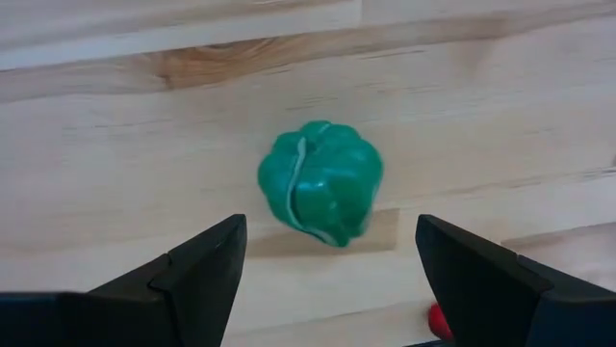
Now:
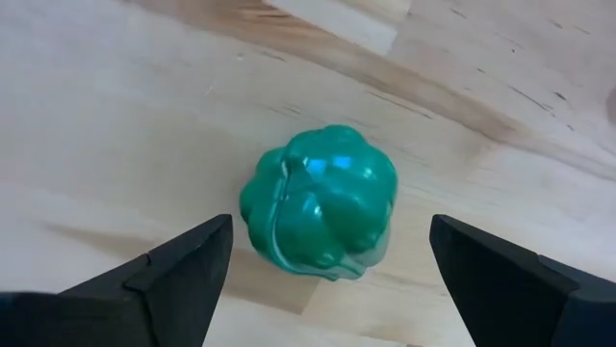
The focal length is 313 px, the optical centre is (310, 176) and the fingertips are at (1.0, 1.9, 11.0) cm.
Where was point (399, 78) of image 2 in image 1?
[381, 34]
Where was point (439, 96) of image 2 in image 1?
[422, 30]
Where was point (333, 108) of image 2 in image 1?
[340, 84]
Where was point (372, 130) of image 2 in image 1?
[379, 86]
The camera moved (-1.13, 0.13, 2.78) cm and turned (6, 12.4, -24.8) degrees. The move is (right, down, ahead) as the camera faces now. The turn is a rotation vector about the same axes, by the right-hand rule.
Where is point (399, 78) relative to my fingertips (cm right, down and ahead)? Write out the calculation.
Same point in image 1: (381, 34)
Lens distortion: small
Corrected for the turn = (381, 34) rotated by (-6, -12.4, 24.8) degrees = (355, 101)
Parallax in x = 355 - 399 = -44 px
Pixels from centre = 355 - 310 = 45 px
Depth = (focal length * move right - pixels from centre * move ahead) / parallax = (313 * (-1.13) - 45 * 2.78) / (-44) = (-353.69 - 125.1) / (-44) = -478.79 / (-44) = 10.9 cm
Right of the camera = (x - centre x) * depth / focal length = (399 - 310) * 10.9 / 313 = 3.1 cm
Down from the camera = (y - centre y) * depth / focal length = (78 - 176) * 10.9 / 313 = -3.4 cm
From the fingertips = (right, down, depth) - fingertips = (3.1, -3.4, 10.9) - (1.0, 1.9, 11.0) = (2.1, -5.3, -0.1) cm
Would closing now pinch that exact spot? no
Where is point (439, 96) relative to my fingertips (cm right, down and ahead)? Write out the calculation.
Same point in image 1: (422, 30)
Lens distortion: small
Corrected for the turn = (422, 30) rotated by (-6, -12.4, 24.8) degrees = (388, 115)
Parallax in x = 388 - 439 = -51 px
Pixels from centre = 388 - 310 = 78 px
Depth = (focal length * move right - pixels from centre * move ahead) / parallax = (313 * (-1.13) - 78 * 2.78) / (-51) = (-353.69 - 216.84) / (-51) = -570.53 / (-51) = 11.2 cm
Right of the camera = (x - centre x) * depth / focal length = (439 - 310) * 11.2 / 313 = 4.6 cm
Down from the camera = (y - centre y) * depth / focal length = (96 - 176) * 11.2 / 313 = -2.9 cm
From the fingertips = (right, down, depth) - fingertips = (4.6, -2.9, 11.2) - (1.0, 1.9, 11.0) = (3.6, -4.8, 0.2) cm
Would closing now pinch that exact spot? no
